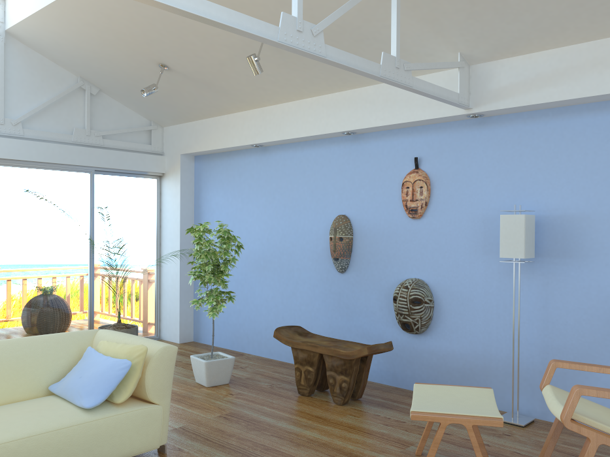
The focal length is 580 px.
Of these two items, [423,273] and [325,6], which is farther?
[423,273]

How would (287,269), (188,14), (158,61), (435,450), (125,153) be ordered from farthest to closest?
(125,153) → (287,269) → (158,61) → (435,450) → (188,14)

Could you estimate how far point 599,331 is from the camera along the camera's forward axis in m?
3.85

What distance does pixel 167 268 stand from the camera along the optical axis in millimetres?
6879

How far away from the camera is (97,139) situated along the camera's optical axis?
20.8ft

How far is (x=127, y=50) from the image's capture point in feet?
17.7

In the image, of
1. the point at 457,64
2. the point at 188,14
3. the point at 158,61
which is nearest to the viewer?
the point at 188,14

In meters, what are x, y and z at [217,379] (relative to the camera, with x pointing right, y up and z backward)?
(-0.74, -1.28, -4.89)

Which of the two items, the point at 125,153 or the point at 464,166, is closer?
the point at 464,166

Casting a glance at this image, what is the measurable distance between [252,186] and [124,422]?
3415 millimetres

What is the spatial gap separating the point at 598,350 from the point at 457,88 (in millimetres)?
2082

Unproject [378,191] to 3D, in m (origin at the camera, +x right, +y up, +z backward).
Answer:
(0.64, 0.32, -5.06)

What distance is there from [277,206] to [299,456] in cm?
297

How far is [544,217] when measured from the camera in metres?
4.10

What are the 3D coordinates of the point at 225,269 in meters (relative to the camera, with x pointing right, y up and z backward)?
(-0.67, -0.35, -4.88)

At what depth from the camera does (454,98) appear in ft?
13.5

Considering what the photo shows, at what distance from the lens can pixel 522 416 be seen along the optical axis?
13.5ft

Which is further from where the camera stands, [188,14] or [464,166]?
[464,166]

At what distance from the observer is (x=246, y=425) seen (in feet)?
12.8

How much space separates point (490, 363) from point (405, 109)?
2.08 meters

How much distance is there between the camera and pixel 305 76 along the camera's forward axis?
5006 mm

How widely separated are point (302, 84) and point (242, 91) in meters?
0.71

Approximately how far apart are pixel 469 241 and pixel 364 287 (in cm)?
109
